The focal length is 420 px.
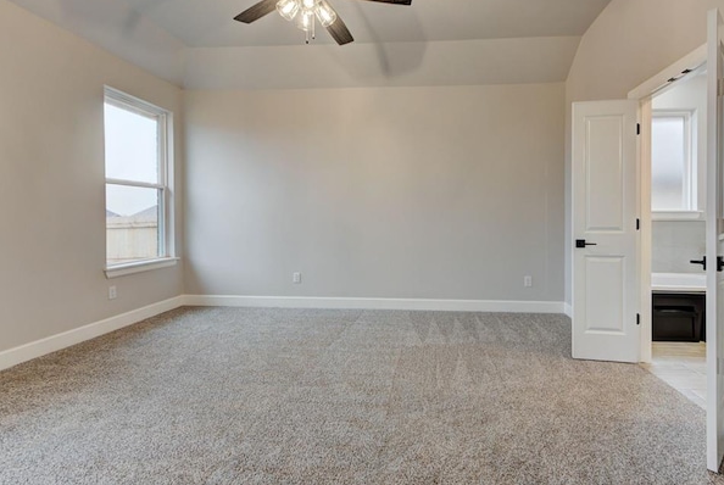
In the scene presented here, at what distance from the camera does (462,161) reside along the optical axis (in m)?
4.93

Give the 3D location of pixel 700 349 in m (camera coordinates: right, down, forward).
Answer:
(2.97, 0.93, 3.62)

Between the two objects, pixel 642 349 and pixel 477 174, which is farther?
pixel 477 174

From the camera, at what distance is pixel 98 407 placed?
2.44 metres

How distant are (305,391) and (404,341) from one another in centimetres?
133

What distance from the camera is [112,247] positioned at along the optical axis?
4.23 meters

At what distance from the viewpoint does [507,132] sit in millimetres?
4860

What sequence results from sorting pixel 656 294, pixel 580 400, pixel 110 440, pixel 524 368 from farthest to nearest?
pixel 656 294, pixel 524 368, pixel 580 400, pixel 110 440

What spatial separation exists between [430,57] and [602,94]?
1797 millimetres

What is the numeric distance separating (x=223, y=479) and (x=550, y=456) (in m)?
1.45

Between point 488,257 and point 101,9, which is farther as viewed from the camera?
point 488,257

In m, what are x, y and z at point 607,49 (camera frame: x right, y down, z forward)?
(2.21, -1.74, 3.70)

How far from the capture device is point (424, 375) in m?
2.92

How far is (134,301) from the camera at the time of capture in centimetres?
447

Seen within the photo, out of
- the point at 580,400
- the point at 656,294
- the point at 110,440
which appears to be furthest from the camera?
the point at 656,294

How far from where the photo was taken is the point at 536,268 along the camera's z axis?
488 cm

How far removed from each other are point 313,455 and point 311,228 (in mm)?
3478

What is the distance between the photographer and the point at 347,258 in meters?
5.16

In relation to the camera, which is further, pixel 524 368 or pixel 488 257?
pixel 488 257

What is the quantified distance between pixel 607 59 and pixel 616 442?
326 centimetres

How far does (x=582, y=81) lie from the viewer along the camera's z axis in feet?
14.0

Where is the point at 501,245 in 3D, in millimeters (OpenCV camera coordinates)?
(1663, 35, 4931)

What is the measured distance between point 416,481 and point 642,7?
3595mm
